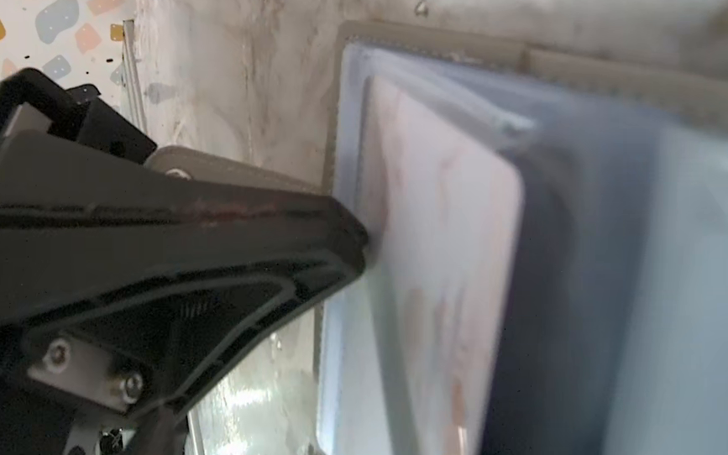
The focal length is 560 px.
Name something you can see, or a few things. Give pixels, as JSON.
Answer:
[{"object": "white-pinkish credit card", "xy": [447, 280]}]

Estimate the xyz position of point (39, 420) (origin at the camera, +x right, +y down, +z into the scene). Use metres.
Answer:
(-0.071, 0.038, 0.123)

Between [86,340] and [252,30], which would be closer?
[86,340]

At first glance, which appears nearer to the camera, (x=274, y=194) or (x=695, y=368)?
(x=695, y=368)

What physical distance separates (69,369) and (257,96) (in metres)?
0.110

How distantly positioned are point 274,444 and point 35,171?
136 millimetres

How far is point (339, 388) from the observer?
0.127 m

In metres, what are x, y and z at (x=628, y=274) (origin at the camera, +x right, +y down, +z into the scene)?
(0.031, 0.004, 0.074)

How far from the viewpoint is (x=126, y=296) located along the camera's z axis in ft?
0.329

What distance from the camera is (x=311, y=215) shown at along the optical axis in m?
0.099

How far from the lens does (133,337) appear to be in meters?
0.123

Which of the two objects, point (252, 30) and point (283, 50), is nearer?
point (283, 50)

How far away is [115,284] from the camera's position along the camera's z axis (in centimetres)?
9.7

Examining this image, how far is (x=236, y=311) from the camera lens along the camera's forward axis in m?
0.119

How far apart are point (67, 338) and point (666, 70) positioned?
0.113 m

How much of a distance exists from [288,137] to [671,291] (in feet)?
0.402

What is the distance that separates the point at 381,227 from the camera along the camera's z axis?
10.4 centimetres

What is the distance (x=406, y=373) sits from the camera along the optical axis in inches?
3.65
